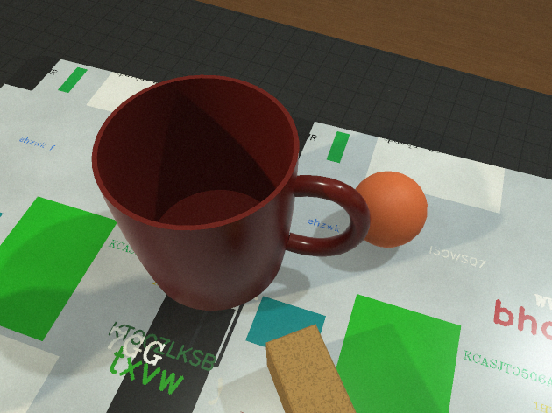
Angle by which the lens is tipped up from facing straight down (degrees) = 35
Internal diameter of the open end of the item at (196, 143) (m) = 0.085
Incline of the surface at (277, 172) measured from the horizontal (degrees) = 86
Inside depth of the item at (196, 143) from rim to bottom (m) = 0.083
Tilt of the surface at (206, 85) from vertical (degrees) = 0
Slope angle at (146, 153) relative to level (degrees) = 87
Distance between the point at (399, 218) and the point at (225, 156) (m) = 0.102
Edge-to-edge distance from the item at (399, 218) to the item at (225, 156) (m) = 0.014
